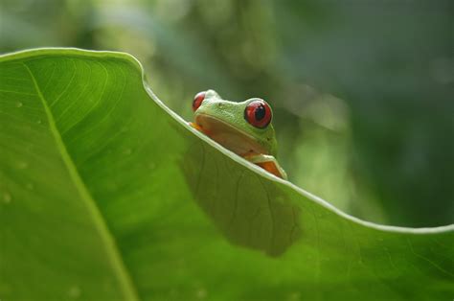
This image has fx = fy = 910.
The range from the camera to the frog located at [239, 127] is 9 in.
